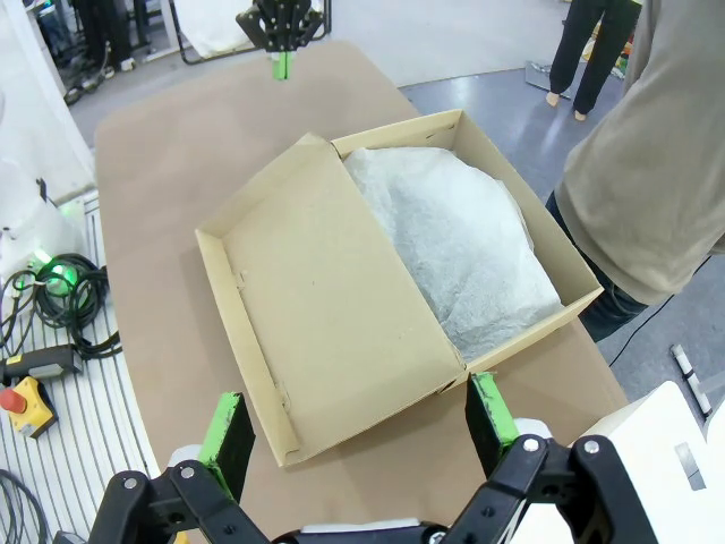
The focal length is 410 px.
Work out how far point (186,186) is from the camera's viewpoint. A rough figure will do. Spell it out.

Twenty-four inches.

Point (266,197) and point (88,303): how much farther off is the second one? A rough figure will do. Spell it out.

Five inches.

Hey, which is nearer the camera, point (489,288) or point (145,62)?

Point (489,288).

